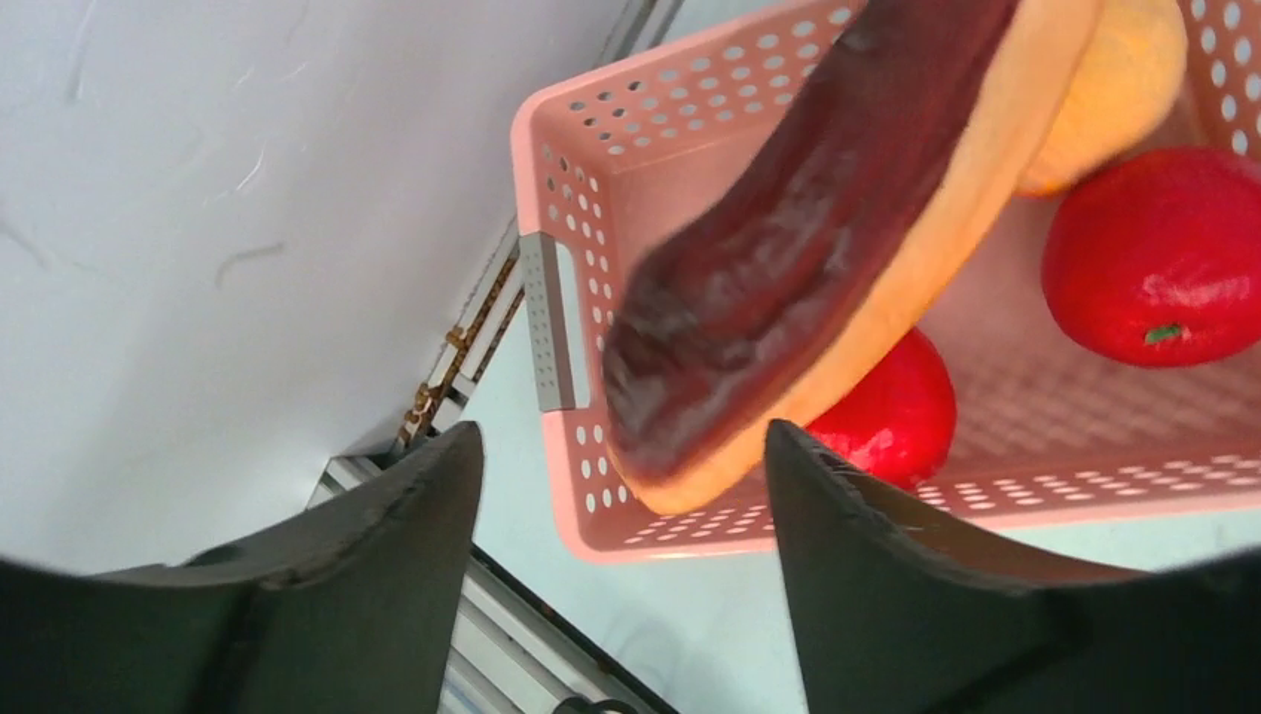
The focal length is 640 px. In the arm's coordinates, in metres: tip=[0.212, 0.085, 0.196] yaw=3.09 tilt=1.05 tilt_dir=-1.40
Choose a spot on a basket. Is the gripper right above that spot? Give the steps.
Basket: pixel (1096, 439)
Going straight down, the gripper lands at: (761, 437)
Offset right in the image ≈ 0.141 m
Offset up in the image ≈ -0.003 m
Image right, in the arm's axes = (cos(yaw), sin(yaw)) = (cos(3.09), sin(3.09)) = (-0.999, 0.052)
Image up, in the arm's axes = (-sin(yaw), cos(yaw)) = (-0.052, -0.999)
Move = offset right × image right + offset up × image up = 0.141 × (-0.999, 0.052) + (-0.003) × (-0.052, -0.999) = (-0.141, 0.010) m
Target = tip + move = (0.212, 0.085) + (-0.141, 0.010) = (0.071, 0.095) m
Length of the move = √((-0.141)² + 0.010²) = 0.141 m
Lined up (within 0.02 m)? 0.141 ≥ 0.02, so no
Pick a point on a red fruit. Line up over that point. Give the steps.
Red fruit: pixel (1153, 241)
Going straight down, the gripper lands at: (761, 437)
Offset right in the image ≈ 0.147 m
Offset up in the image ≈ 0.065 m
Image right, in the arm's axes = (cos(yaw), sin(yaw)) = (cos(3.09), sin(3.09)) = (-0.999, 0.052)
Image up, in the arm's axes = (-sin(yaw), cos(yaw)) = (-0.052, -0.999)
Move = offset right × image right + offset up × image up = 0.147 × (-0.999, 0.052) + 0.065 × (-0.052, -0.999) = (-0.150, -0.057) m
Target = tip + move = (0.212, 0.085) + (-0.150, -0.057) = (0.062, 0.028) m
Length of the move = √((-0.150)² + (-0.057)²) = 0.160 m
Lined up already (within 0.02 m)? 0.160 ≥ 0.02, so no
